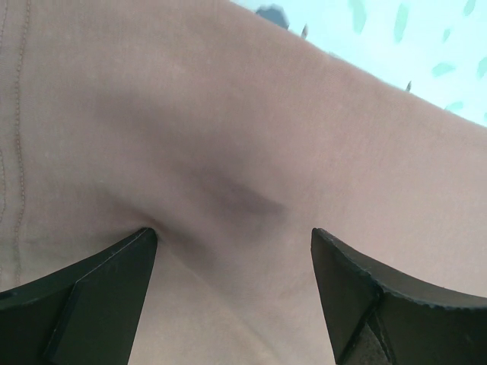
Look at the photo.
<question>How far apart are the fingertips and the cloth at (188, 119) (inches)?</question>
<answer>2.3 inches</answer>
